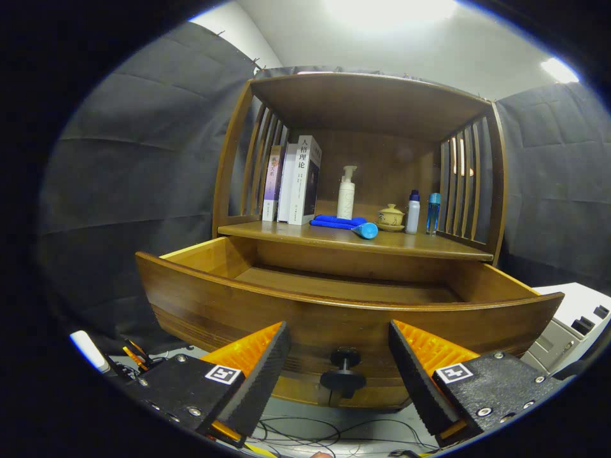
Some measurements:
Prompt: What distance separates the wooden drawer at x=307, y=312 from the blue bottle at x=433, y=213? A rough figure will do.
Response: 54 cm

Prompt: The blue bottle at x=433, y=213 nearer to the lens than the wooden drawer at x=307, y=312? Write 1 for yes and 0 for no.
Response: 0

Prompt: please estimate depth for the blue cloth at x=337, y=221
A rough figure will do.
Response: 53 cm

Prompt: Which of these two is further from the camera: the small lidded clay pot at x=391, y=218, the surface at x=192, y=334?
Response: the small lidded clay pot at x=391, y=218

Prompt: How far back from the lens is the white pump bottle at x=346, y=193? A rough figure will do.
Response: 55 cm

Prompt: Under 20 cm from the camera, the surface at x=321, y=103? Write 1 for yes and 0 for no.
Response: 0

